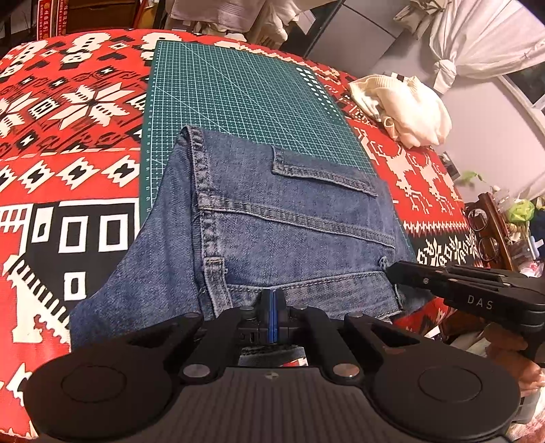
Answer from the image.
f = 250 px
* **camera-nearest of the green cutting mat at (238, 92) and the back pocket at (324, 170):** the back pocket
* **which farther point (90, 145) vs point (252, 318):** point (90, 145)
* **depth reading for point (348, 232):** 21.5 centimeters
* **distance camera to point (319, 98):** 37.4 centimeters
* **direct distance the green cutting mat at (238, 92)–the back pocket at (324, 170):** 16.9 centimeters
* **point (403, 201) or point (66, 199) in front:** point (66, 199)
